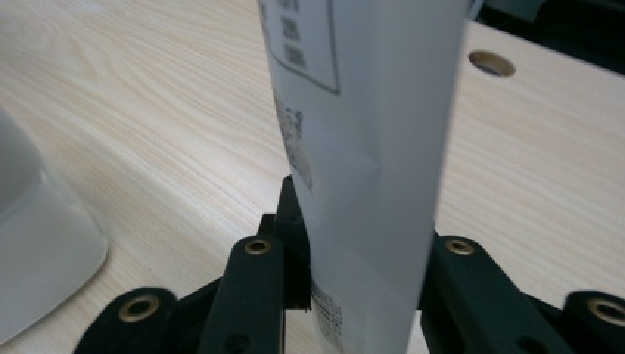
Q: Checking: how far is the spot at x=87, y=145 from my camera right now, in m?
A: approx. 0.211 m
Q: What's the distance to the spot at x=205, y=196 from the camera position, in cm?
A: approx. 19.6 cm
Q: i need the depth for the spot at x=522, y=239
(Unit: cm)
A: approx. 20.0 cm
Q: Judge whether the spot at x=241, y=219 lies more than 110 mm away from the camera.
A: yes
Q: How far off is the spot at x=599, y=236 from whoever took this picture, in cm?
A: approx. 20.8 cm
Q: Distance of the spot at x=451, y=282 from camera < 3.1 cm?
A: no
